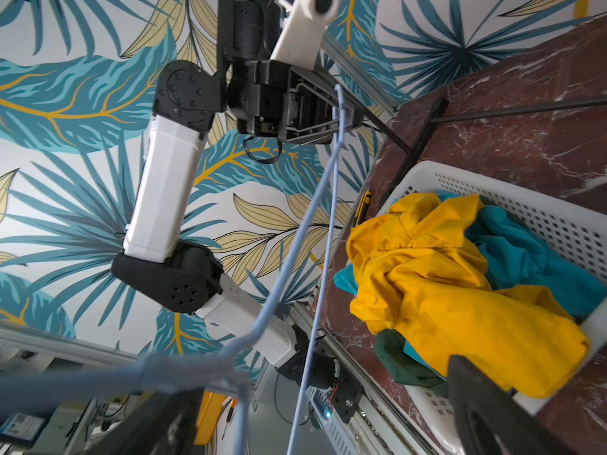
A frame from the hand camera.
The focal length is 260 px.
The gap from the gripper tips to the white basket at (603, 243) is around three hundred eighteen millimetres.
